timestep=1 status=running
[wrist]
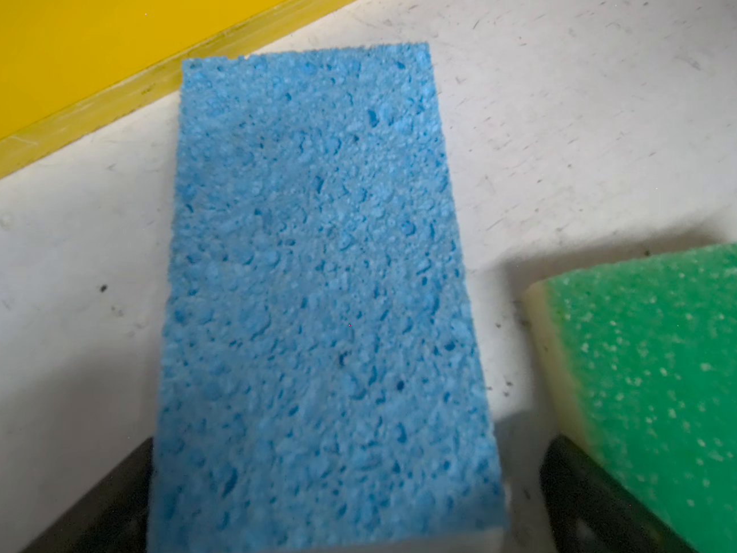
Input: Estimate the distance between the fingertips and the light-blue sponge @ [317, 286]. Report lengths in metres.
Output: 0.039 meters
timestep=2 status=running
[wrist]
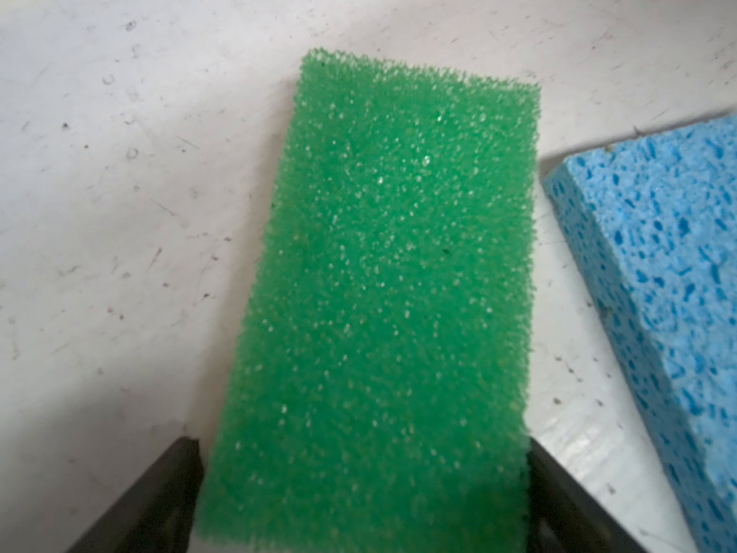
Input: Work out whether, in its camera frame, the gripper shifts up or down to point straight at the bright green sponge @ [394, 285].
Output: up
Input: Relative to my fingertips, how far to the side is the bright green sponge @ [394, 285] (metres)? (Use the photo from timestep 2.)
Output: right 0.011 meters
